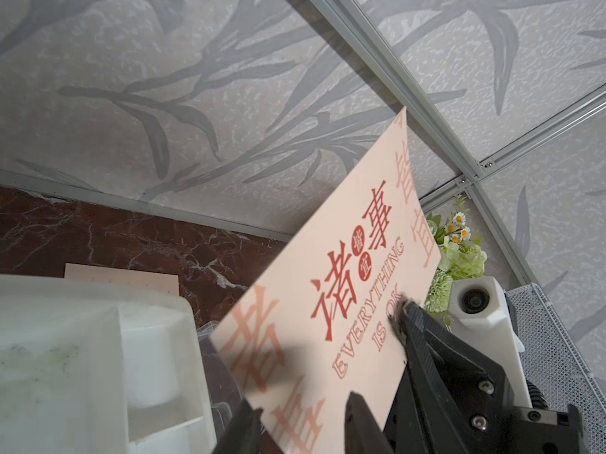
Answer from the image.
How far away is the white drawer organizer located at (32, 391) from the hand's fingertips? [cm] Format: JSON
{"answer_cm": 15.2}
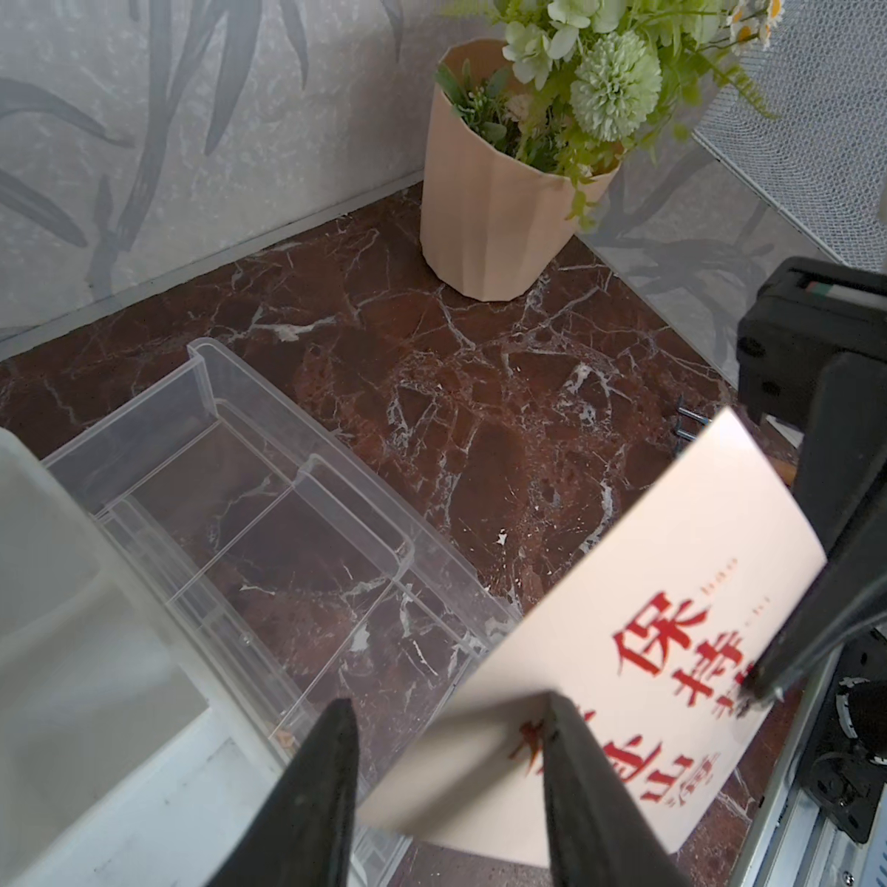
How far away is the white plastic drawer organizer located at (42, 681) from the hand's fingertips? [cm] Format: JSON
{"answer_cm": 16.6}
